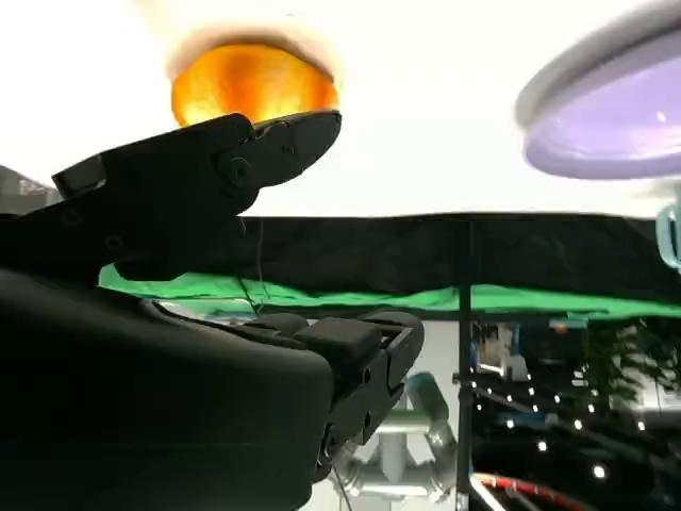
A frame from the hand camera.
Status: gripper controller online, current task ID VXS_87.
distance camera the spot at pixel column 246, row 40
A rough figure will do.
23 cm
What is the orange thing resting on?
The orange thing is on a white surface.
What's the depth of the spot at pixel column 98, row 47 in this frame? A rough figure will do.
23 cm
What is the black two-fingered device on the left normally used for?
Gripping and picking up objects.
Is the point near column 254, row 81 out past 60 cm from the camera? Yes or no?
no
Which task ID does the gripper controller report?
The gripper controller reports task ID VXS_87.
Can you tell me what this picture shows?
A black robot gripper reaches in beside a bright white surface holding an orange, rounded object and a pale purple dish-like item, with a dark, cluttered room beyond.
